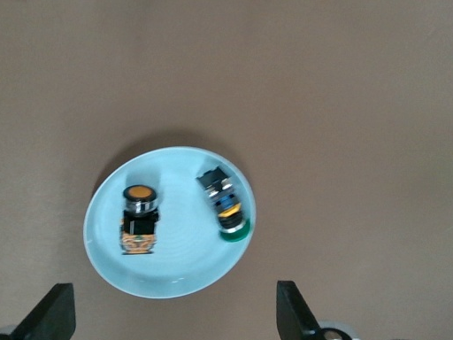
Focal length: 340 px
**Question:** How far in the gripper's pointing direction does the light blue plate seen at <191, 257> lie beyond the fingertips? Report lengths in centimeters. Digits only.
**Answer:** 23.9

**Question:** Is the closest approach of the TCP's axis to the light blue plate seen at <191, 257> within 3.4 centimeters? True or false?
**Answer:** false

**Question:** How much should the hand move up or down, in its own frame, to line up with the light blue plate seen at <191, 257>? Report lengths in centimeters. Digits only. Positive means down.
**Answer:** 7.6

